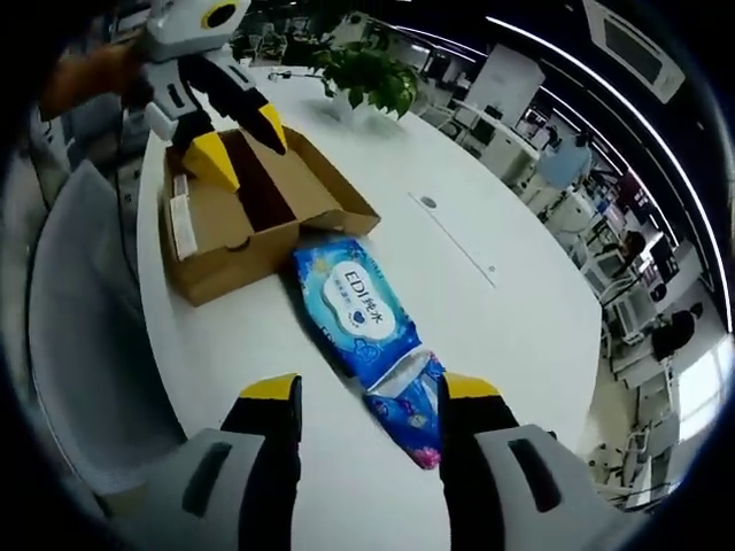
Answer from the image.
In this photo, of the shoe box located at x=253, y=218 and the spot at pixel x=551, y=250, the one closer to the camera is the shoe box located at x=253, y=218.
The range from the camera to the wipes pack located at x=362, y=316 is 28.5 cm.
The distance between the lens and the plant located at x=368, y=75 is 53.4 cm.
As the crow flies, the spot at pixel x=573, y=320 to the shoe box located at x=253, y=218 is 83.3 cm.
